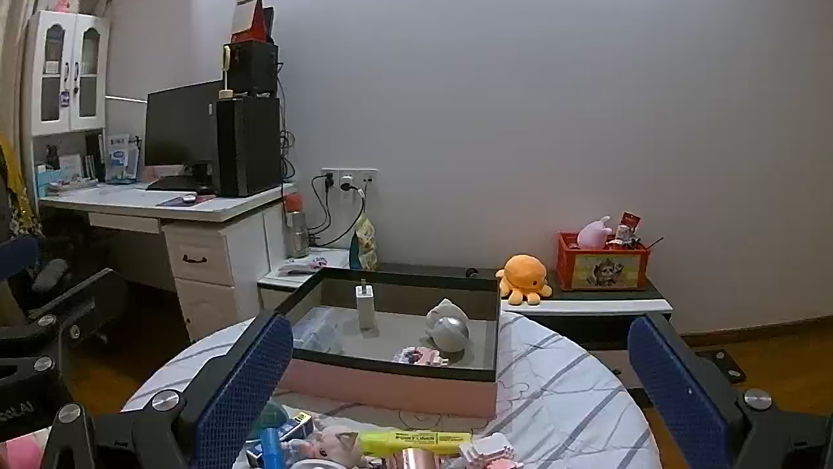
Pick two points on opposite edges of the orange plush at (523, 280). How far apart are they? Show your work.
Physical size: about 16.9 cm
Endpoints: (520, 254), (527, 304)
Size in pixels = sqrt((527 - 520)^2 + (304 - 254)^2) = 50 px
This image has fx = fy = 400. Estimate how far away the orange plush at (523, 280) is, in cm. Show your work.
Depth = focal length * physical size / size in pixels = 400 * 16.9 / 50 = 135.2 cm
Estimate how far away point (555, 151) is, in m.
1.475
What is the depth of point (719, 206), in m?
1.443
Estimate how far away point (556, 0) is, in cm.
136.9
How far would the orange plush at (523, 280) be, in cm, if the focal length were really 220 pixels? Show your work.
Depth = focal length * physical size / size in pixels = 220 * 16.9 / 50 = 74.4 cm
